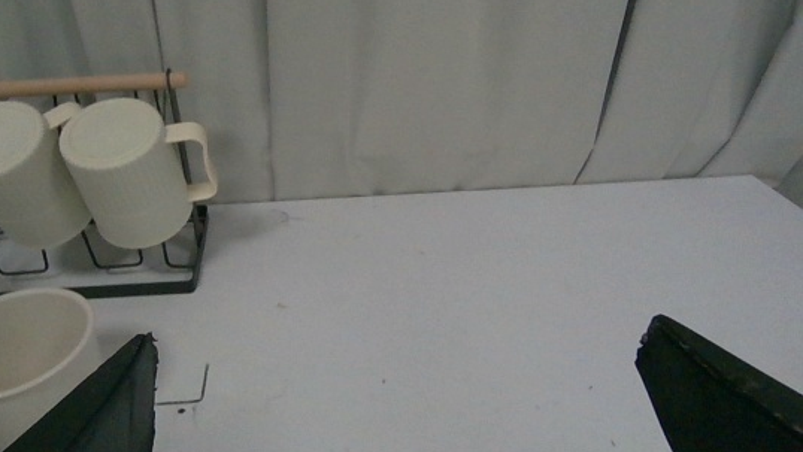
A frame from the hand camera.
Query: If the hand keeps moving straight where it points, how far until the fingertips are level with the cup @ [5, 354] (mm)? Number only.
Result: 210
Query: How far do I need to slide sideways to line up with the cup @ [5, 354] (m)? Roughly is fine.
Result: left by 0.22
